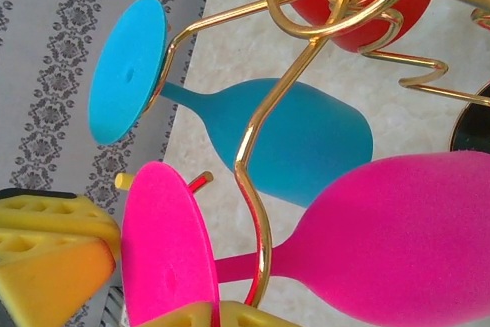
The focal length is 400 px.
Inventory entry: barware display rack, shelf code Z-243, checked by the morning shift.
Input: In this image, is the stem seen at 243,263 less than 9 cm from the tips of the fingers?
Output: Yes
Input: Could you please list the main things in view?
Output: Colourful stemmed glasses, metal wire rack, yellow gripper fingers
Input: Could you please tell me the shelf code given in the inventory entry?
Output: The shelf code is Z-243.
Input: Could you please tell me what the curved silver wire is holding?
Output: The wire is gold, not silver.
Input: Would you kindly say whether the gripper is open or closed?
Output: The gripper looks open, with its yellow fingers apart.
